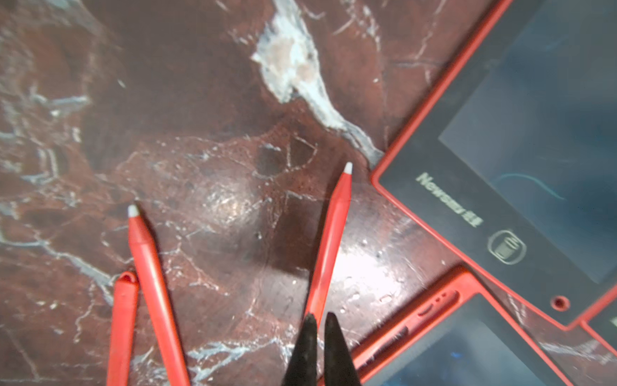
How far from the camera would you say the spot at (245,338) is in centimeters? Tell me briefly.
It's 12.3 cm away.
Estimate the camera's range to the spot at (431,304). Use centimeters. Tell me briefly.
It's about 11.7 cm away.
Find the depth of the spot at (560,45). Use centimeters. Tell me briefly.
Somewhere near 7.9 cm.
In this picture, how far from the camera is the spot at (188,39) in centimeters? Tell me briefly.
Close to 7.9 cm.
